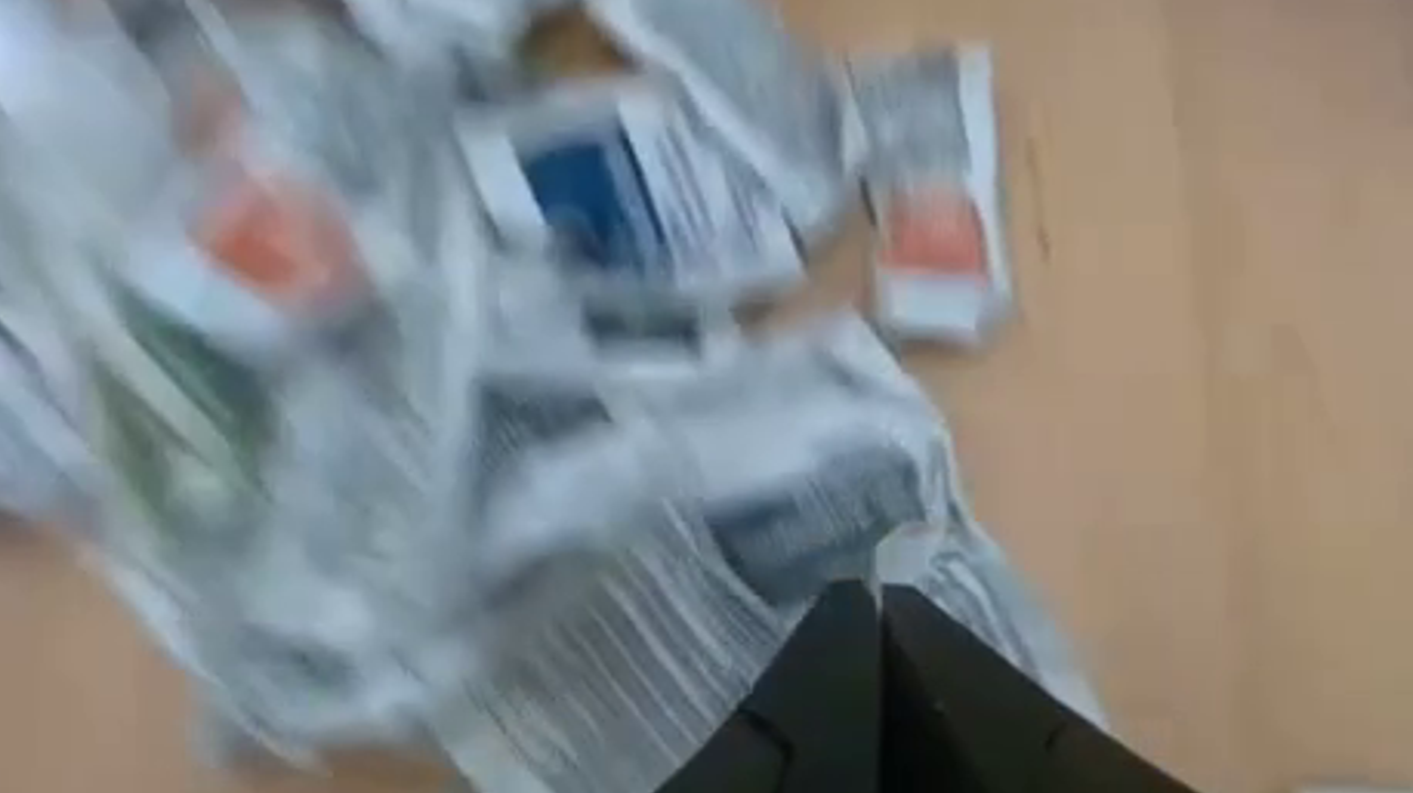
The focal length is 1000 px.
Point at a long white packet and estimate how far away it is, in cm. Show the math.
Location: (609, 189)
Opposite edges: (503, 239), (736, 169)
Size in pixels = sqrt((736 - 503)^2 + (239 - 169)^2) = 243 px
Real size ≈ 4.1 cm
Depth = focal length * real size / size in pixels = 1000 * 4.1 / 243 = 16.9 cm
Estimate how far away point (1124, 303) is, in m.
0.181
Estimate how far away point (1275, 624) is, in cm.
17.0
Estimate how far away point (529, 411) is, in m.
0.159
